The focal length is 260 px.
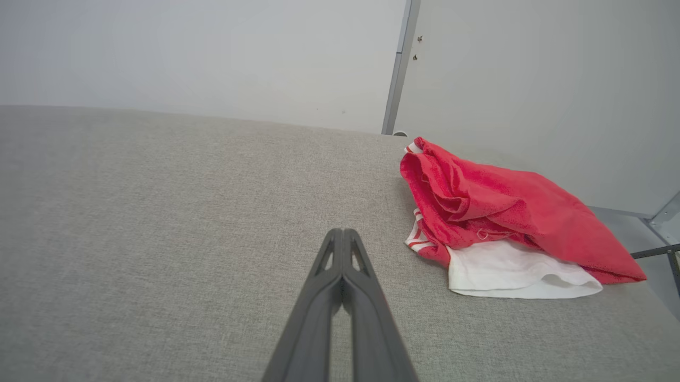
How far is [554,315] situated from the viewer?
0.20m

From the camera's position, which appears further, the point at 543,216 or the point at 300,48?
the point at 300,48

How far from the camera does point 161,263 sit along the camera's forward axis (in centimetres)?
19.3

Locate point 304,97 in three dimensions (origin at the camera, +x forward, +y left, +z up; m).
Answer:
(0.635, 0.087, 0.225)

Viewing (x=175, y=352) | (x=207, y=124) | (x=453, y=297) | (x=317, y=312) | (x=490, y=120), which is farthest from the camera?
(x=490, y=120)

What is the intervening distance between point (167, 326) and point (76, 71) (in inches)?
31.85

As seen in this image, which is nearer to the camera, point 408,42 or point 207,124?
point 207,124

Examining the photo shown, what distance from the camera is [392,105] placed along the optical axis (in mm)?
672

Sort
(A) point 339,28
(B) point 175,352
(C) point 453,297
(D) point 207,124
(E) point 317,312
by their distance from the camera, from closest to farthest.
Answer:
(E) point 317,312, (B) point 175,352, (C) point 453,297, (D) point 207,124, (A) point 339,28

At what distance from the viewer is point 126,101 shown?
65.7 centimetres

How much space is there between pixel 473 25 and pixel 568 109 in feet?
1.19

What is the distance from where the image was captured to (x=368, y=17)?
530mm

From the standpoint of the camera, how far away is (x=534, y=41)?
0.60m

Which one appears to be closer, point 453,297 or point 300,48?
point 453,297

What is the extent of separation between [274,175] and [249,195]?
41 mm

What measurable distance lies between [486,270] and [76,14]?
900mm

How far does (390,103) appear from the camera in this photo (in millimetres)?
649

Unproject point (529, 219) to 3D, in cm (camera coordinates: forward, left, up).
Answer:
(21.5, -15.7, -2.4)

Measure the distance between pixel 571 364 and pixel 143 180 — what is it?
1.271 ft

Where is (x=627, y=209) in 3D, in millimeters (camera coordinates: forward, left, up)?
(871, -1000, -67)

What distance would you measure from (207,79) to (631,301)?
0.79 meters

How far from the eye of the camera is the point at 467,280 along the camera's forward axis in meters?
0.20

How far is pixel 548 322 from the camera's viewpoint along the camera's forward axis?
0.19 meters
